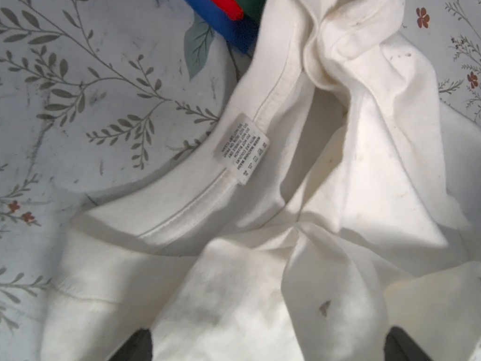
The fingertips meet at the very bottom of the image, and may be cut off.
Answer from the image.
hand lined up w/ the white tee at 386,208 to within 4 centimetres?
No
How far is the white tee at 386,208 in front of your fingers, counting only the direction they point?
10.2 centimetres
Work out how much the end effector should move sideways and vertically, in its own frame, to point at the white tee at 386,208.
Right 7.6 centimetres / down 2.2 centimetres
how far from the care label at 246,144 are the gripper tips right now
10.8 centimetres
